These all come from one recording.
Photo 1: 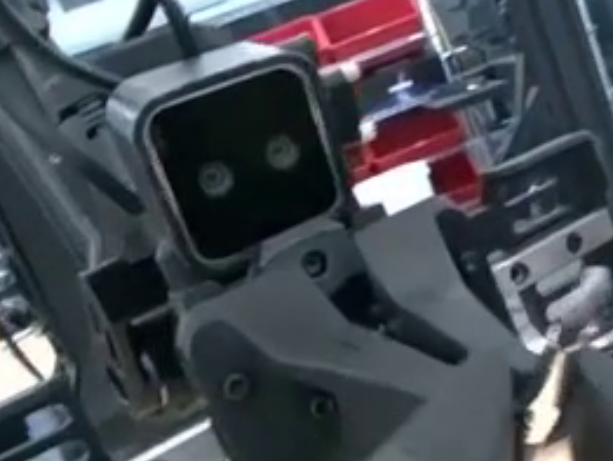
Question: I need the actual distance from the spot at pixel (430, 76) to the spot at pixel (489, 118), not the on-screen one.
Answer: around 0.36m

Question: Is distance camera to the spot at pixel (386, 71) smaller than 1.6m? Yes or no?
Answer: no

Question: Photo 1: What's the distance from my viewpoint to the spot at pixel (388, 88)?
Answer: around 3.76m

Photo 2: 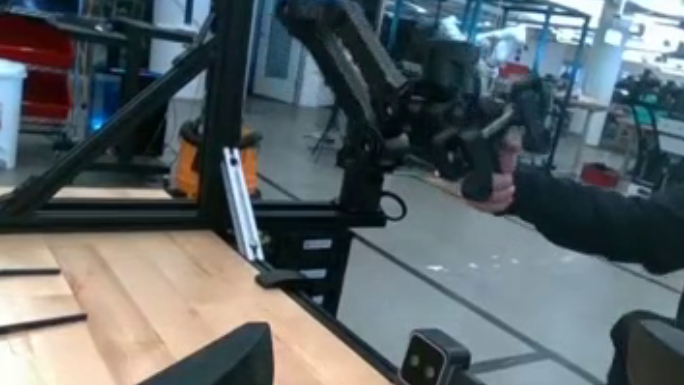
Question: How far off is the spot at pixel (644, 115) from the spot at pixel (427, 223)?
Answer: around 1.70m

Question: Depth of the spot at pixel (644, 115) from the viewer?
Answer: around 4.23m

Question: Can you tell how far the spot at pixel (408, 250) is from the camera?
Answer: around 3.56m

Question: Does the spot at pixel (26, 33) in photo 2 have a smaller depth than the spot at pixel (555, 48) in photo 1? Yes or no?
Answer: no

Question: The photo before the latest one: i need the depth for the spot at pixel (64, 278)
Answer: around 0.46m

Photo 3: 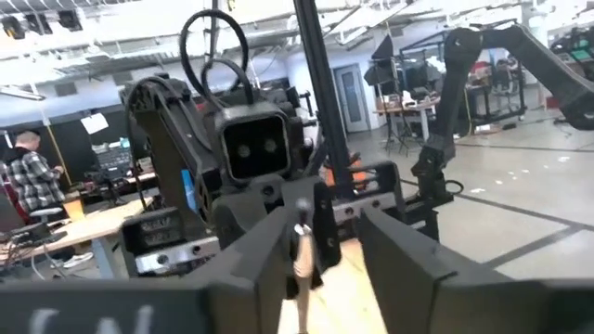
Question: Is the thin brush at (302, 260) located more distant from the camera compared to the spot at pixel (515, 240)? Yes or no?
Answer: no

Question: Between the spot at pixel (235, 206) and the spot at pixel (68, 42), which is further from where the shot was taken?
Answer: the spot at pixel (68, 42)

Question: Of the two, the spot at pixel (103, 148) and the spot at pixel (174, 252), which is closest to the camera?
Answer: the spot at pixel (174, 252)

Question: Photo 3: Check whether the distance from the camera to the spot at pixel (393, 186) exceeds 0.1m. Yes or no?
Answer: yes

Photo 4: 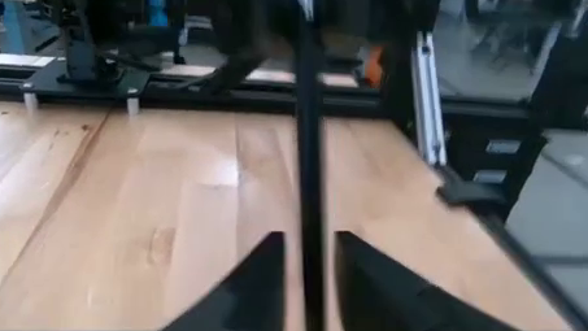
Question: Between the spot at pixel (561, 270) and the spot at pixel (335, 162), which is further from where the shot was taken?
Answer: the spot at pixel (561, 270)

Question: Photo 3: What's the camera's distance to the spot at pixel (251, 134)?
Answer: around 0.20m

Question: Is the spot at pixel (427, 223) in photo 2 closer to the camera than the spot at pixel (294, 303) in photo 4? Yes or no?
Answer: no

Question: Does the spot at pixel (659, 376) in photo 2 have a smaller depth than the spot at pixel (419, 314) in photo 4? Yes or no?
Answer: no

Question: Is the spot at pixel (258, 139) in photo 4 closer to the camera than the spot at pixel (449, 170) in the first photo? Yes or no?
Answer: yes

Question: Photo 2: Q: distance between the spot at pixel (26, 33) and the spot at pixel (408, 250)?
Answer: around 2.52m

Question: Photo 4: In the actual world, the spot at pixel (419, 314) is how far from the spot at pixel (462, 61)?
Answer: around 4.25m

